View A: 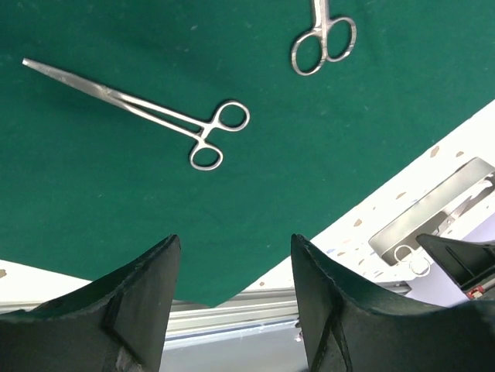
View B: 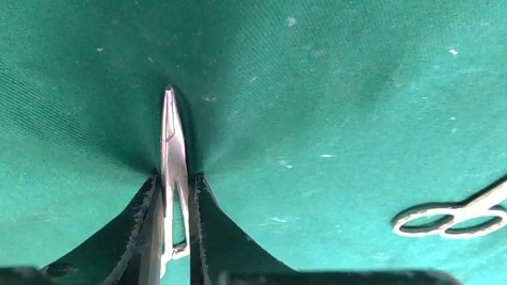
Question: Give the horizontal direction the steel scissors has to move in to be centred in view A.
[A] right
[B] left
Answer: B

